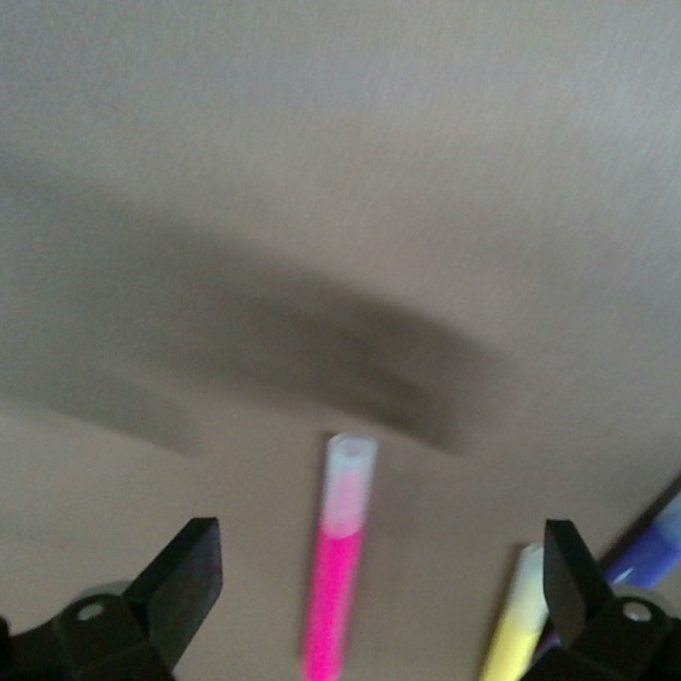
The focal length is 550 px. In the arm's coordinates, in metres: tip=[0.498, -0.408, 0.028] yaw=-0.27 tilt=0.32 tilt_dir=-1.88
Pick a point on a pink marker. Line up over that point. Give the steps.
Pink marker: at (351, 453)
Going straight down, the gripper lands at: (388, 476)
Offset right in the image ≈ -0.012 m
Offset up in the image ≈ 0.014 m
Image right, in the arm's axes = (cos(yaw), sin(yaw)) = (cos(-0.27), sin(-0.27)) = (0.964, -0.267)
Image up, in the arm's axes = (-sin(yaw), cos(yaw)) = (0.267, 0.964)
Move = offset right × image right + offset up × image up = -0.012 × (0.964, -0.267) + 0.014 × (0.267, 0.964) = (-0.008, 0.017) m
Goal = tip + move = (0.498, -0.408) + (-0.008, 0.017) = (0.490, -0.391) m
Length of the move = √((-0.008)² + 0.017²) = 0.019 m
Lined up before the move (within 0.02 m)? 0.019 < 0.02, so yes
